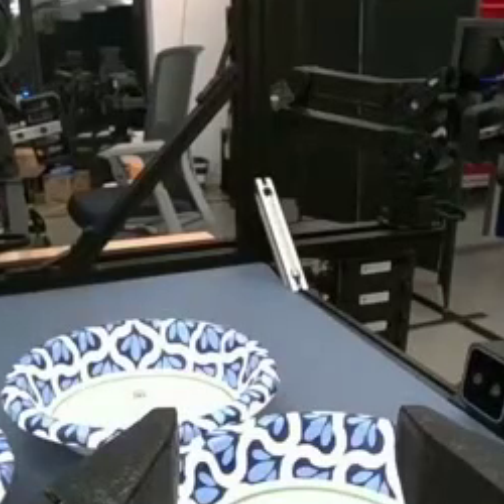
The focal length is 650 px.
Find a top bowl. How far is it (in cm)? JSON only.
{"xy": [126, 367], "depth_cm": 54.5}
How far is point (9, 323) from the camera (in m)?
0.664
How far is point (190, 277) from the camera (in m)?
0.797
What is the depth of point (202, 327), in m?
0.555
